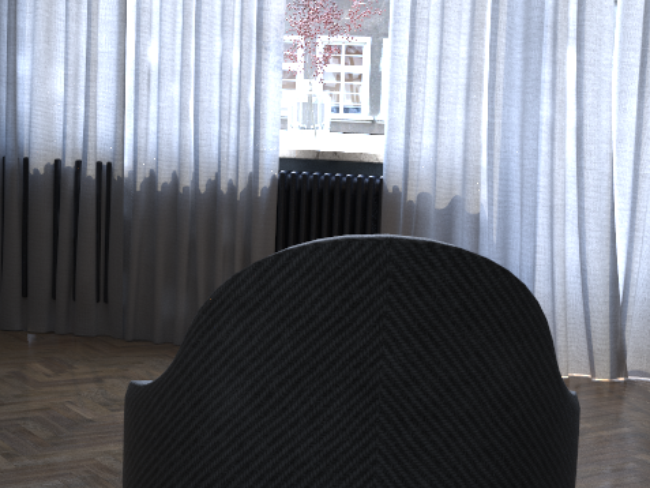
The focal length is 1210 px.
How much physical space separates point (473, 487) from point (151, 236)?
377 cm

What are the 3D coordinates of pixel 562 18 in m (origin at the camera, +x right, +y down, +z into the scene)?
(0.91, -0.86, 4.60)

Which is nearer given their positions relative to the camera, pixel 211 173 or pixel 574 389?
pixel 574 389

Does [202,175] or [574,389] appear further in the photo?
[202,175]

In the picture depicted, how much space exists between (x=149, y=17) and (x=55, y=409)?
5.97 ft

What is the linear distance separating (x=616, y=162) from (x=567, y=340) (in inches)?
28.5

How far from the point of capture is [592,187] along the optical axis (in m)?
4.62

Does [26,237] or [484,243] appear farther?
[26,237]

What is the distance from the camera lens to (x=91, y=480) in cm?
314

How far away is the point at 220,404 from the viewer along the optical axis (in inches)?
57.4

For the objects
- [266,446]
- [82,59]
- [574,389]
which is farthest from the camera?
[82,59]

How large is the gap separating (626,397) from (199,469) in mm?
3158

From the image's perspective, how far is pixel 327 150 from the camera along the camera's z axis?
5.04 m

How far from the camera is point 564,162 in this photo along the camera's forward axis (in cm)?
465

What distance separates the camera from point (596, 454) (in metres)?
3.55

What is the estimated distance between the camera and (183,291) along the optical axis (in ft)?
16.6

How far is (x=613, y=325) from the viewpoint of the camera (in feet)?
15.3

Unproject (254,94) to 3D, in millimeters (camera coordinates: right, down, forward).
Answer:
(-286, -607, 4971)

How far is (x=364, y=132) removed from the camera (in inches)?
207

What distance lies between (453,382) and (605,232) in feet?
11.1

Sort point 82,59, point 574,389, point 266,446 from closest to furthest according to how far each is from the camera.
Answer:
1. point 266,446
2. point 574,389
3. point 82,59

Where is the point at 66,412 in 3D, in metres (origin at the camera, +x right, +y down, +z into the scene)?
(-0.81, 0.53, 3.86)

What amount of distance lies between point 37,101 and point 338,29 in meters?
1.29
